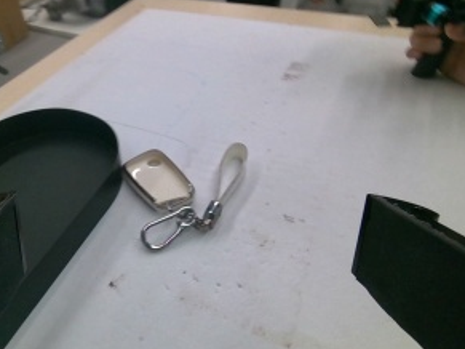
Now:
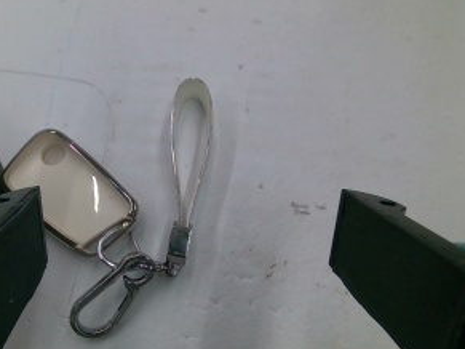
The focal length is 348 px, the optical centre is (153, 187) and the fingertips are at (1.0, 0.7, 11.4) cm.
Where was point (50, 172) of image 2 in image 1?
[150, 169]
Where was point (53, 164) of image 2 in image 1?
[153, 166]
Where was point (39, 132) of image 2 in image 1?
[150, 150]
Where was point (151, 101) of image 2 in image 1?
[213, 155]
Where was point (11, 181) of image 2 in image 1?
[128, 169]
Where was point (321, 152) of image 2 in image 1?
[308, 196]
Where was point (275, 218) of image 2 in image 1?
[272, 219]
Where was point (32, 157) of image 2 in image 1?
[142, 161]
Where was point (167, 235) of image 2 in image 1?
[207, 206]
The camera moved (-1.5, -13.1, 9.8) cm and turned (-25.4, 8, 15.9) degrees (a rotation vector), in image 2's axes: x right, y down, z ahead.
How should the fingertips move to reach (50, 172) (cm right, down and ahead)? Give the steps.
Match in image 1: (150, 169)
Lens distortion: small
With the camera's turn undone = (150, 169) rotated by (25.4, -8, -15.9) degrees = (68, 9)
Disparity in y = 9 − 172 = -163 px
Pixels from centre = 9 − 187 = -178 px
Depth = (focal length × move down − pixels from centre × move ahead) ÷ disparity = (348 × (-13.1) − (-178) × 9.8) ÷ (-163) = (-4558.8 − (-1744.4)) ÷ (-163) = -2814.4 ÷ (-163) = 17.3 cm
Right of the camera = (x − centre x) × depth ÷ focal length = (50 − 153) × 17.3 ÷ 348 = -5.1 cm
Down from the camera = (y − centre y) × depth ÷ focal length = (172 − 187) × 17.3 ÷ 348 = -0.7 cm
Offset = (right, down, depth) − fingertips = (-5.1, -0.7, 17.3) − (1.0, 0.7, 11.4) = (-6.1, -1.4, 5.9) cm
Between the fingers? no
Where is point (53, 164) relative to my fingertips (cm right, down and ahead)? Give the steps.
Match in image 1: (153, 166)
Lens distortion: small
With the camera's turn undone = (153, 166) rotated by (25.4, -8, -15.9) degrees = (70, 4)
Disparity in y = 4 − 164 = -160 px
Pixels from centre = 4 − 187 = -183 px
Depth = (focal length × move down − pixels from centre × move ahead) ÷ disparity = (348 × (-13.1) − (-183) × 9.8) ÷ (-160) = (-4558.8 − (-1793.4)) ÷ (-160) = -2765.4 ÷ (-160) = 17.3 cm
Right of the camera = (x − centre x) × depth ÷ focal length = (53 − 153) × 17.3 ÷ 348 = -5.0 cm
Down from the camera = (y − centre y) × depth ÷ focal length = (164 − 187) × 17.3 ÷ 348 = -1.1 cm
Offset = (right, down, depth) − fingertips = (-5.0, -1.1, 17.3) − (1.0, 0.7, 11.4) = (-6.0, -1.8, 5.9) cm
Between the fingers? no
